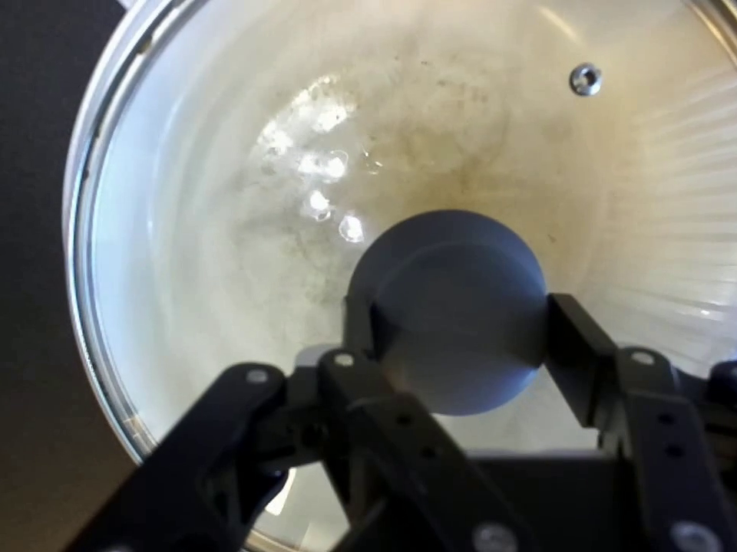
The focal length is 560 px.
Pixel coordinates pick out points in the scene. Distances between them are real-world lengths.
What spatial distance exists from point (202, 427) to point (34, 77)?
24.4 centimetres

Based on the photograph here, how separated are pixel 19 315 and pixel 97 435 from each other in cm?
7.7

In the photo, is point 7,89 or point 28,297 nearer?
point 7,89

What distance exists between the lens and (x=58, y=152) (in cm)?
27.5

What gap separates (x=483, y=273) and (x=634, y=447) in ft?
0.26

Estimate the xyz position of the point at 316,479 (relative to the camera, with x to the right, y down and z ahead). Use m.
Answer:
(-0.022, 0.085, 0.234)

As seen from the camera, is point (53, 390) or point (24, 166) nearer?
point (24, 166)

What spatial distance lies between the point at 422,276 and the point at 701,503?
0.10m

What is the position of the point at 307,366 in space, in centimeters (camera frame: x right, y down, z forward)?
(-1.4, 2.1, 13.0)

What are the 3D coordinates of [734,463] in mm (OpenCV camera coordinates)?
(75, 39, 117)

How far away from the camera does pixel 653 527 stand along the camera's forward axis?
0.07 meters

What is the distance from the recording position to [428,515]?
0.07 m

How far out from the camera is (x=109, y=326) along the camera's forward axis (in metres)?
0.22

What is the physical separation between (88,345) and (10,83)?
0.477 feet

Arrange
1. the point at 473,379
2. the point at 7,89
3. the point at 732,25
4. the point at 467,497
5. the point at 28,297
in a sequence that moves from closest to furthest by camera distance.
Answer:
the point at 467,497, the point at 473,379, the point at 732,25, the point at 7,89, the point at 28,297

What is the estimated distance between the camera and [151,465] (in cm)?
9.0

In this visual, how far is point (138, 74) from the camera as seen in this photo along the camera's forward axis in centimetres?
19.9

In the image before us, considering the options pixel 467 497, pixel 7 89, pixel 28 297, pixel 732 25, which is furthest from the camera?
pixel 28 297

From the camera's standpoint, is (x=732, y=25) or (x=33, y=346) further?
(x=33, y=346)

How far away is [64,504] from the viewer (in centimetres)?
31.7

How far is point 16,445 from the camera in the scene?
30.8cm

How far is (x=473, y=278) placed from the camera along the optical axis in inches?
6.40

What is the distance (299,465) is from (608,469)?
0.06 metres
